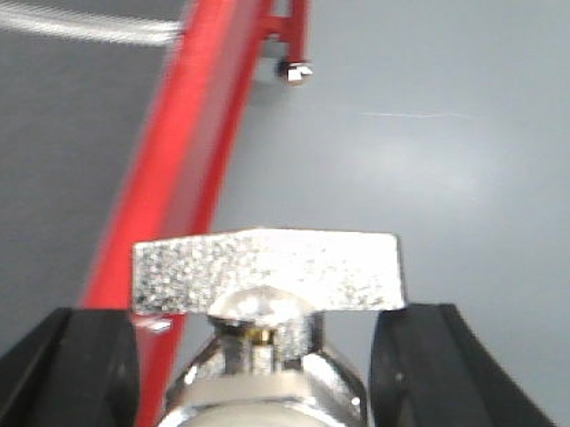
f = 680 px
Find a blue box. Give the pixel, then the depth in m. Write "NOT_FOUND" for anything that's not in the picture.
NOT_FOUND

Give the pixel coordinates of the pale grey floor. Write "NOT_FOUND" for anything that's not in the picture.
x=506, y=132

